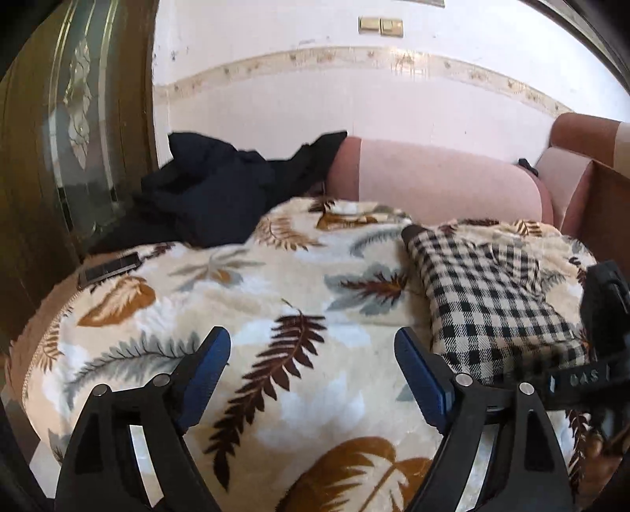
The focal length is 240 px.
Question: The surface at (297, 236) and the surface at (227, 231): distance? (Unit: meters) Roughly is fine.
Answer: 0.14 m

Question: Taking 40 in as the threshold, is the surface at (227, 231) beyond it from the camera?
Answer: no

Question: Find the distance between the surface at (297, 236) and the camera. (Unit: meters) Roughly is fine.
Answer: 0.48 m

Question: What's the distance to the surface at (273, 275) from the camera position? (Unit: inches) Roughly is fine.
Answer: 15 in

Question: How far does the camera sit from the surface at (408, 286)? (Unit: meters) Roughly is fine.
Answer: 0.35 m

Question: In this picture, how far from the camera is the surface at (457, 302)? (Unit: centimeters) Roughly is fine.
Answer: 22 cm

